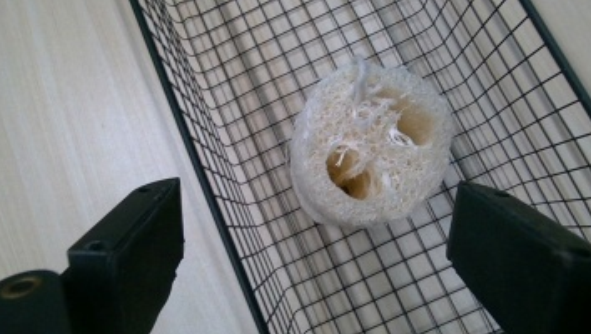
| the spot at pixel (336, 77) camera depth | 5.3 inches. |
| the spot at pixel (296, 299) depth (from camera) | 8.3 inches. |
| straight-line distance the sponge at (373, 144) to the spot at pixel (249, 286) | 2.8 inches. |
